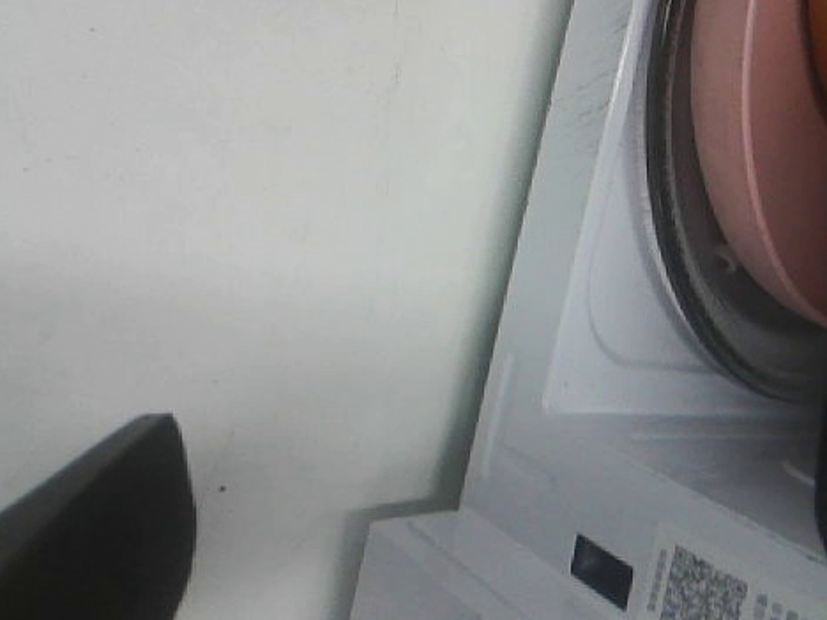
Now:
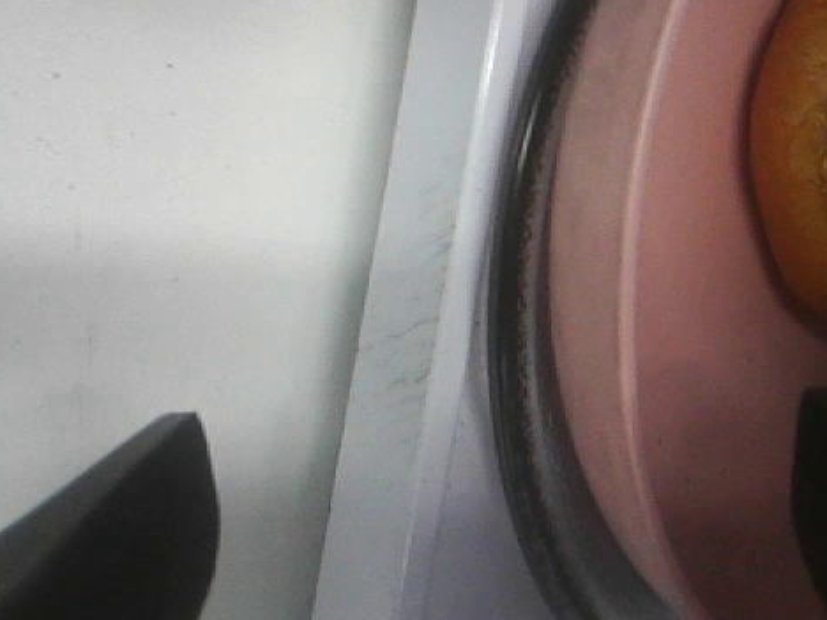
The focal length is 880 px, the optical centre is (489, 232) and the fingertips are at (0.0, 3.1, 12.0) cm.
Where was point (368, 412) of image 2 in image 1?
[560, 137]
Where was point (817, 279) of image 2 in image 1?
out of view
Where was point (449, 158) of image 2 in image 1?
out of view
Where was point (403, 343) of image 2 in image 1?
[588, 90]
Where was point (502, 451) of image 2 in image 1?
[649, 168]
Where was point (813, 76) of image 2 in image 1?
out of view
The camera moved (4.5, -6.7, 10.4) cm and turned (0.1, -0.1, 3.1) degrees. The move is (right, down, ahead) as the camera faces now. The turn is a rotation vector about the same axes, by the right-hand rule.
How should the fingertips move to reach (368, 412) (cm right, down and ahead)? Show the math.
Same point in image 1: (560, 137)
Lens distortion: small
With the camera's turn undone = (560, 137) rotated by (-0.1, 0.1, -3.1) degrees = (556, 135)
Parallax in y = 135 - 412 = -277 px
Pixels from centre = 135 - 232 = -97 px
Depth = (focal length * move down - pixels from centre * move ahead) / parallax = (880 * (-6.7) - (-97) * 10.4) / (-277) = (-5896 - (-1008.8)) / (-277) = -4887.2 / (-277) = 17.6 cm
Right of the camera = (x - centre x) * depth / focal length = (368 - 489) * 17.6 / 880 = -2.4 cm
Down from the camera = (y - centre y) * depth / focal length = (412 - 232) * 17.6 / 880 = 3.6 cm
From the fingertips = (right, down, depth) - fingertips = (-2.4, 3.6, 17.6) - (0.0, 3.1, 12.0) = (-2.4, 0.5, 5.6) cm
If I closed now, would that point be between the fingertips? no
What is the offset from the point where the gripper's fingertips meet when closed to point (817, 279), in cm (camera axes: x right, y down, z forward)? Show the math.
Same point in image 1: out of view, so can't triangulate
Depth ~ 19.3 cm
Right of the camera = (x - centre x) * depth / focal length = (817 - 489) * 19.3 / 880 = 7.2 cm
Down from the camera = (y - centre y) * depth / focal length = (279 - 232) * 19.3 / 880 = 1.0 cm
From the fingertips = (right, down, depth) - fingertips = (7.2, 1.0, 19.3) - (0.0, 3.1, 12.0) = (7.2, -2.1, 7.3) cm
If I closed now, would that point be between the fingertips? no
